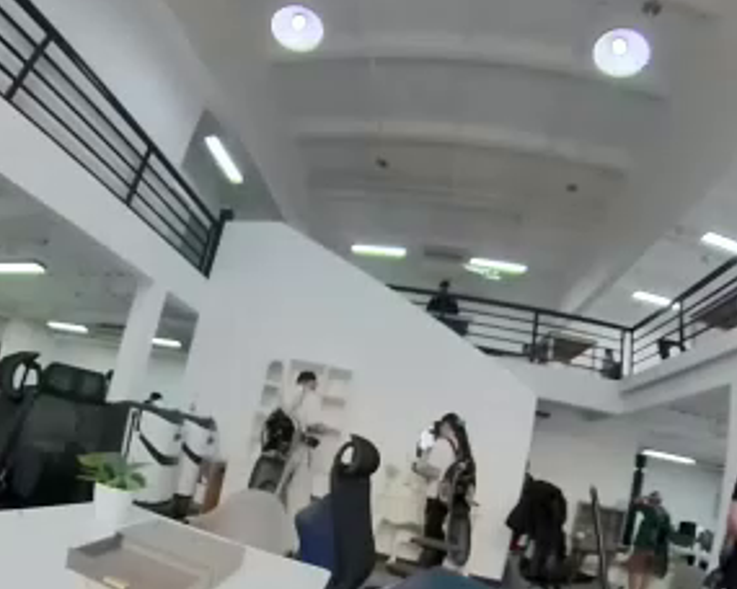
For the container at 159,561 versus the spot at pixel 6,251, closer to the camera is the container at 159,561.
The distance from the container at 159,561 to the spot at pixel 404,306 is 3.89 m.
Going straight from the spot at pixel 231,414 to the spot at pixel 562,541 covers 3.37 m.
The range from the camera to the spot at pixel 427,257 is 8.70 m.
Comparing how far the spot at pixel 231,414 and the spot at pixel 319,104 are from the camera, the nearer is the spot at pixel 231,414.
